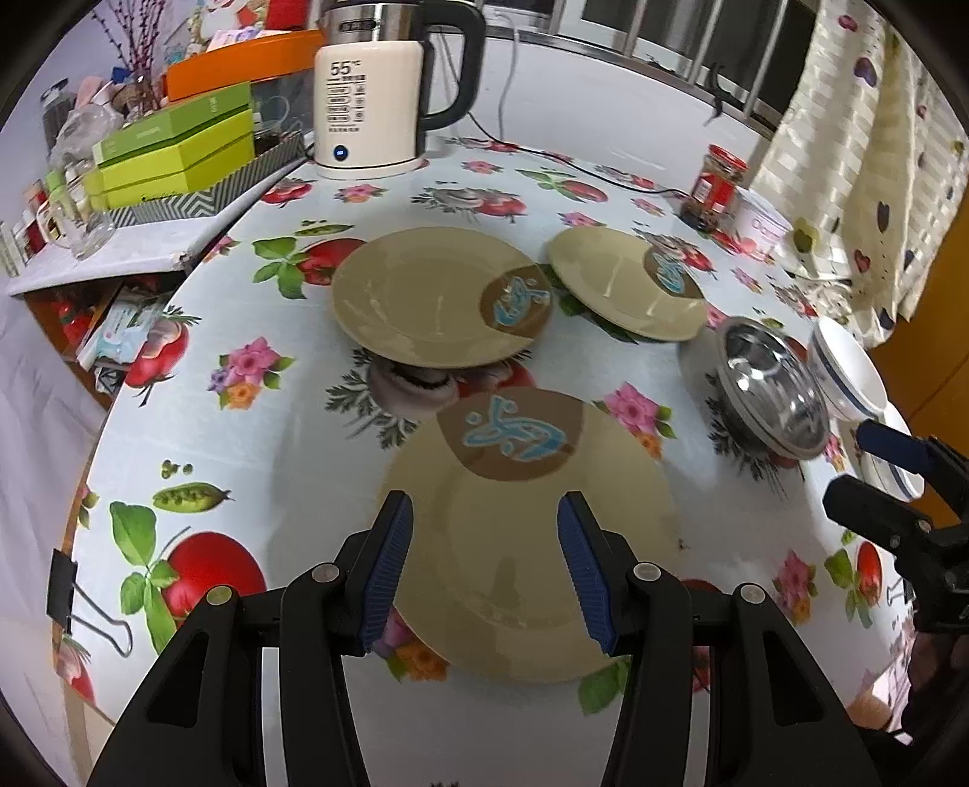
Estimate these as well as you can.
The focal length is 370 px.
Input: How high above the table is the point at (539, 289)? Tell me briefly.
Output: Measured up from the table, the point at (539, 289) is at 1.8 centimetres.
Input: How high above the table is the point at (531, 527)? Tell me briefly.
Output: Measured up from the table, the point at (531, 527) is at 0.0 centimetres.
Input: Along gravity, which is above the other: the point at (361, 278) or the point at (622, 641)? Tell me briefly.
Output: Of the point at (361, 278) and the point at (622, 641), the point at (622, 641) is higher.
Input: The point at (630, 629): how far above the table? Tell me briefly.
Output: Relative to the table, the height of the point at (630, 629) is 10.0 centimetres.
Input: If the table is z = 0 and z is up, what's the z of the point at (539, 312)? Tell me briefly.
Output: Measured up from the table, the point at (539, 312) is at 1.9 centimetres.
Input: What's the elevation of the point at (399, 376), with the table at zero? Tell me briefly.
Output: The point at (399, 376) is 0.0 centimetres above the table.
